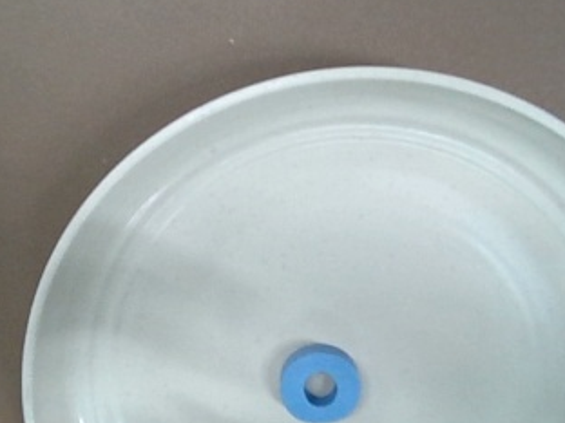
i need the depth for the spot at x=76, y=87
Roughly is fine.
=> About 21 cm.
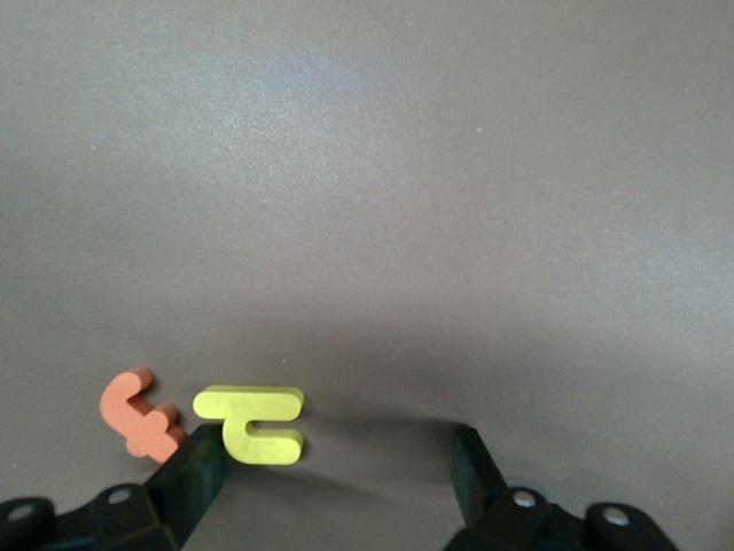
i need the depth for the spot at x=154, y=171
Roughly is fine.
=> About 14 cm.
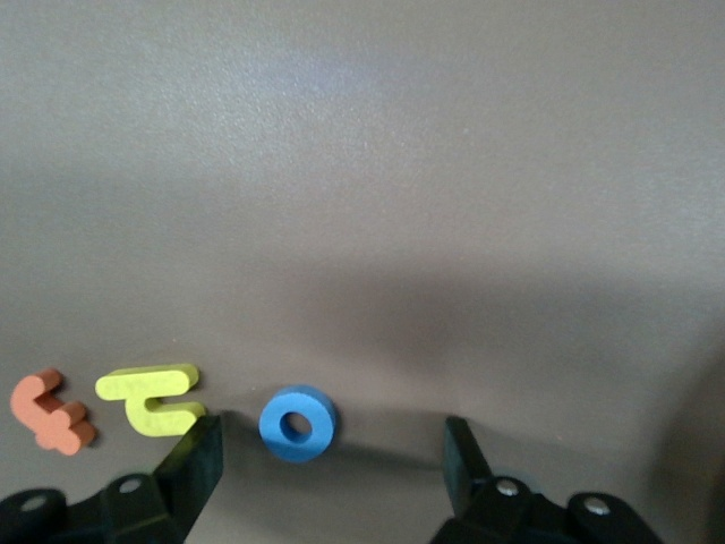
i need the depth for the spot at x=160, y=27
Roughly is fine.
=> About 14 cm.
